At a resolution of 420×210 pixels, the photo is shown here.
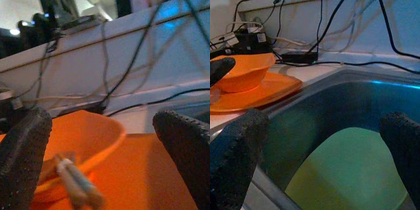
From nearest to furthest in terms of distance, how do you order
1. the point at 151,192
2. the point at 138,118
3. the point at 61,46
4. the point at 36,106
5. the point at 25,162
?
the point at 25,162 → the point at 151,192 → the point at 138,118 → the point at 61,46 → the point at 36,106

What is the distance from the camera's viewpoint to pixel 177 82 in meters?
0.487

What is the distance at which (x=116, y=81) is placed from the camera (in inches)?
19.72

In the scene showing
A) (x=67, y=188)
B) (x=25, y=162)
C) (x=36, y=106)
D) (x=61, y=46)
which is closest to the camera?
(x=25, y=162)

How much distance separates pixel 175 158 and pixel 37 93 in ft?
1.870

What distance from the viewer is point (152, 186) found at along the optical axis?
0.190 m

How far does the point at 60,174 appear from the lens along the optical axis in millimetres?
154

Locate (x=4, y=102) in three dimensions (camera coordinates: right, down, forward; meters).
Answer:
(-0.313, -0.009, 0.526)

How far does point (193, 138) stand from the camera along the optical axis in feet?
0.240

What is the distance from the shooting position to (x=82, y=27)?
0.453 metres

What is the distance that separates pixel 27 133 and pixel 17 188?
0.068 ft

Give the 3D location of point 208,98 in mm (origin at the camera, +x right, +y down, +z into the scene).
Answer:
(248, -15, 440)

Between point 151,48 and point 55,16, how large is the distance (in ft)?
1.021

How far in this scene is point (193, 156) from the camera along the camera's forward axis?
7.3 centimetres

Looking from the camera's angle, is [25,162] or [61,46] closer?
[25,162]

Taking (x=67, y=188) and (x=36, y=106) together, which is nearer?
(x=67, y=188)

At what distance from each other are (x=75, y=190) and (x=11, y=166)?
8.1 centimetres

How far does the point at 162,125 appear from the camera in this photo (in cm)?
9.9

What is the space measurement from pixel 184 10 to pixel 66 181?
43.8cm

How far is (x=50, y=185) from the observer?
0.527ft

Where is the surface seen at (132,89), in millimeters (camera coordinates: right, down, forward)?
(79, -45, 516)

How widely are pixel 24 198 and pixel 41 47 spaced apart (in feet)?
1.715
